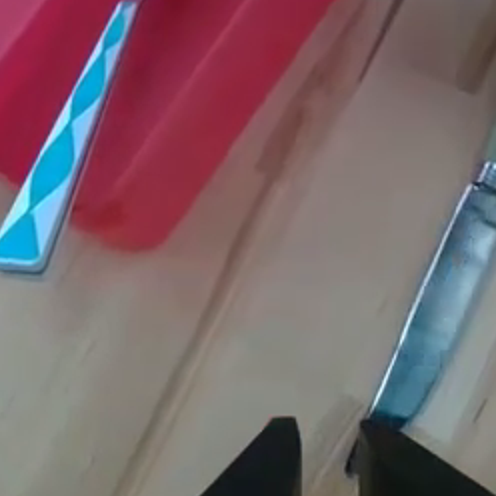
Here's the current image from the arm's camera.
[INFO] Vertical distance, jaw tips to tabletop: 4.9 inches
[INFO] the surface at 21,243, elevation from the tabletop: 3.2 inches
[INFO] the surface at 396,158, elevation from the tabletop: 0.0 inches
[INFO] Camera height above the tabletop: 9.3 inches
